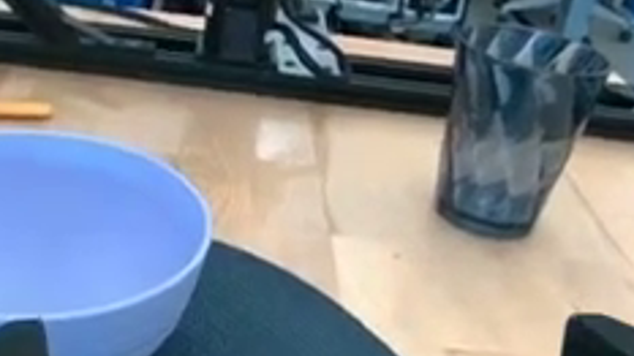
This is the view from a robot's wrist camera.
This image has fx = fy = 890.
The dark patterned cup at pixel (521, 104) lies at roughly 50 centimeters from the camera.
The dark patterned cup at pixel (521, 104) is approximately 7 centimeters in width.
